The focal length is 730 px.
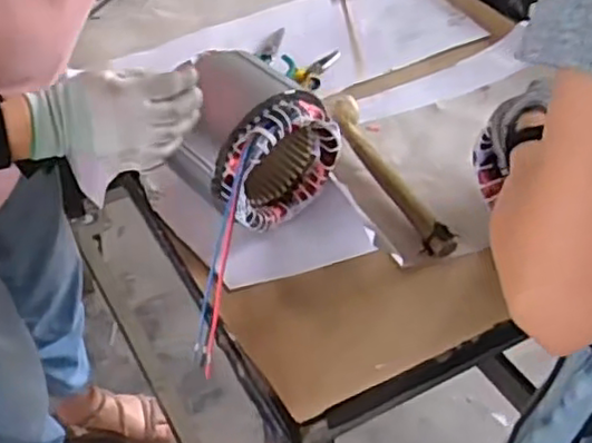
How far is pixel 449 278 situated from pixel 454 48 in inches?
16.80

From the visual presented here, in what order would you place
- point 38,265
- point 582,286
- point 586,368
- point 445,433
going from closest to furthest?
point 582,286
point 586,368
point 38,265
point 445,433

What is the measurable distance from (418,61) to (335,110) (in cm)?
20.1

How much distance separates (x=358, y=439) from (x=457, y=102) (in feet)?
2.779

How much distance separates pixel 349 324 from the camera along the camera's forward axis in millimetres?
726

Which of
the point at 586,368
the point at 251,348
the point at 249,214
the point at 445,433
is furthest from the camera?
the point at 445,433

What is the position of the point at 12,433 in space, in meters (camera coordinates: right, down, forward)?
(-0.407, 0.306, 1.028)

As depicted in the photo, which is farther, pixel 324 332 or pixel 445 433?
pixel 445 433

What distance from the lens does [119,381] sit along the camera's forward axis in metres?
1.735

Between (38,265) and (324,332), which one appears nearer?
(324,332)

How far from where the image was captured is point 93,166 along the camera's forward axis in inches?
35.00

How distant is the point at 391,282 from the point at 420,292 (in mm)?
30

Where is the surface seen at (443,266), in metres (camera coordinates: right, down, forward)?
(0.151, 0.046, 0.776)

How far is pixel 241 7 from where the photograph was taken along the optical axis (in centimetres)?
120.7

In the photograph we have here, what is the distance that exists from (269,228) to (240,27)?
0.476 metres

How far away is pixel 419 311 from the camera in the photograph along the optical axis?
741 mm

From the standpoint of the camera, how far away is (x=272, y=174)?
2.756 ft

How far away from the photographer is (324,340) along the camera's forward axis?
2.320 ft

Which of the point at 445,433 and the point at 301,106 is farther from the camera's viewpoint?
the point at 445,433

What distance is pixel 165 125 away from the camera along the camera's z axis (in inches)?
25.58

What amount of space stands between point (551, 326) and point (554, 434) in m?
0.247

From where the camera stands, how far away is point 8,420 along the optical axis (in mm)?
1013

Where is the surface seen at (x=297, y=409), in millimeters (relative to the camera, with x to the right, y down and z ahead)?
(0, 159, 630)
